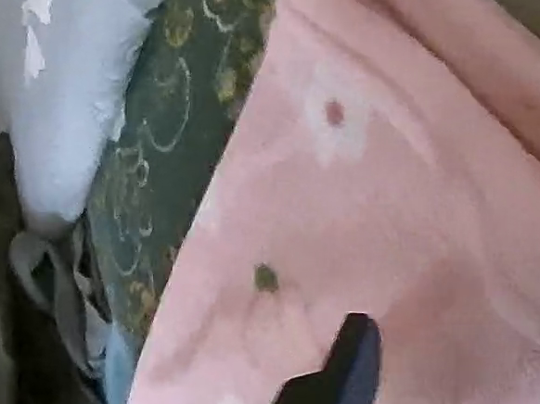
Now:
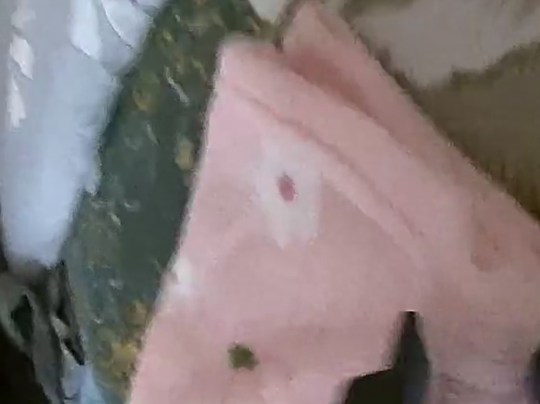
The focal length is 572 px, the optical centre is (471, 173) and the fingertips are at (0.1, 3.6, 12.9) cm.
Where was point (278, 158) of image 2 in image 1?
[329, 84]
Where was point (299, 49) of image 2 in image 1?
out of view
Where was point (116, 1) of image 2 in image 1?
out of view
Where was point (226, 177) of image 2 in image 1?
[283, 96]
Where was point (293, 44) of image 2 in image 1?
out of view
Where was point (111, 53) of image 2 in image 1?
out of view
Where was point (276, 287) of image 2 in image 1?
[316, 206]
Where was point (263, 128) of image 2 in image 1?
[316, 51]
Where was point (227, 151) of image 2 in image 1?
[280, 69]
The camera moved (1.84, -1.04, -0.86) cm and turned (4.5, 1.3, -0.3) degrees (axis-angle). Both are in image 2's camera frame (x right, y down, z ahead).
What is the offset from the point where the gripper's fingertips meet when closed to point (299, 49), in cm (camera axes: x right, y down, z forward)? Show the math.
In image 1: out of view, so can't triangulate
Depth ≈ 15.4 cm
Right of the camera ≈ -4.9 cm
Down from the camera ≈ -3.5 cm
From the fingertips = (right, down, depth) − fingertips = (-4.9, -3.5, 15.4) − (0.1, 3.6, 12.9) = (-5.0, -7.1, 2.5) cm
Between the fingers? no
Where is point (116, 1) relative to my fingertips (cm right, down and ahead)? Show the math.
In image 1: out of view, so can't triangulate
Depth ≈ 22.6 cm
Right of the camera ≈ -17.0 cm
Down from the camera ≈ -8.3 cm
From the fingertips = (right, down, depth) − fingertips = (-17.0, -8.3, 22.6) − (0.1, 3.6, 12.9) = (-17.1, -11.9, 9.7) cm
Between the fingers? no
